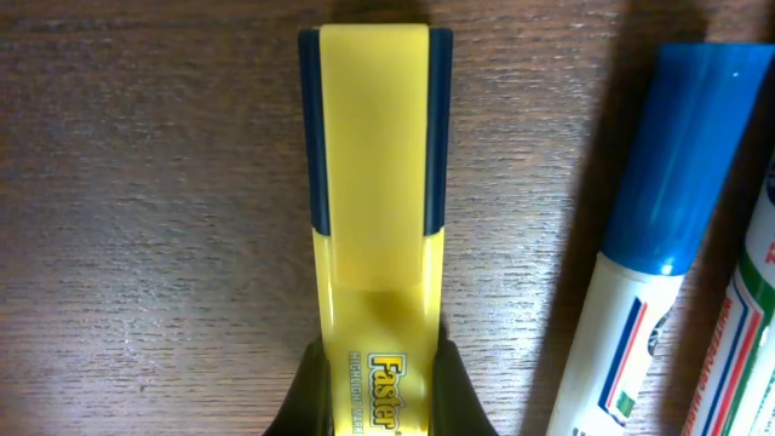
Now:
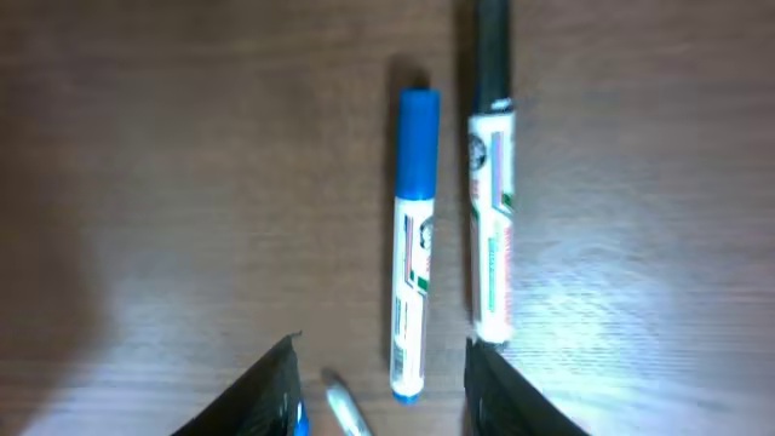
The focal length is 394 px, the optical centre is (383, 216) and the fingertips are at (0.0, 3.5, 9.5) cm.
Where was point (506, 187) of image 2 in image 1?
out of view
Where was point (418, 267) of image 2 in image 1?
[629, 382]
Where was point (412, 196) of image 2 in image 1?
[654, 267]
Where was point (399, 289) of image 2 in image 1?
[582, 413]
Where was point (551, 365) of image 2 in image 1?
out of view
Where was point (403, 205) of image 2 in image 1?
[636, 281]
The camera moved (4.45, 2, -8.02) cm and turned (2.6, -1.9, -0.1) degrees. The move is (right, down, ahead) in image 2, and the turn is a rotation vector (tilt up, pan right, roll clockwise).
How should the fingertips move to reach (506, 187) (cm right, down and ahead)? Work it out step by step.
In image 1: out of view, so can't triangulate
Estimated depth: about 14.2 cm
Right of the camera = (x - centre x) * depth / focal length = (506 - 383) * 14.2 / 394 = 4.4 cm
Down from the camera = (y - centre y) * depth / focal length = (187 - 216) * 14.2 / 394 = -1.0 cm
Offset = (right, down, depth) - fingertips = (4.4, -1.0, 14.2) - (0.0, 3.5, 9.5) = (4.4, -4.5, 4.7) cm
If I closed now, would that point be between the fingertips? no
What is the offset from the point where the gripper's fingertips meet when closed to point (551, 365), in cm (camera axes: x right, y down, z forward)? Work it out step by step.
In image 1: out of view, so can't triangulate
Estimated depth: about 18.8 cm
Right of the camera = (x - centre x) * depth / focal length = (551 - 383) * 18.8 / 394 = 8.0 cm
Down from the camera = (y - centre y) * depth / focal length = (365 - 216) * 18.8 / 394 = 7.1 cm
Offset = (right, down, depth) - fingertips = (8.0, 7.1, 18.8) - (0.0, 3.5, 9.5) = (8.0, 3.6, 9.3) cm
If I closed now, would that point be between the fingertips? no
